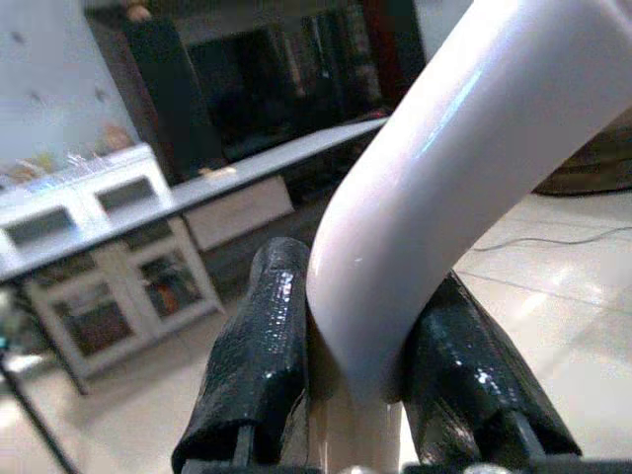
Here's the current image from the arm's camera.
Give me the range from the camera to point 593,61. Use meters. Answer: Close to 0.083 meters.
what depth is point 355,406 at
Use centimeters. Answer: Looks like 7.1 centimeters.
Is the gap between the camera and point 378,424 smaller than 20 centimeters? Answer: Yes.
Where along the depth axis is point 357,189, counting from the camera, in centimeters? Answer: Point 357,189 sits about 6.5 centimeters away.
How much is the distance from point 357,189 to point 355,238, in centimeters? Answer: Straight line: 0.8 centimeters.
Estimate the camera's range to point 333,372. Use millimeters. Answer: Around 69 millimeters.
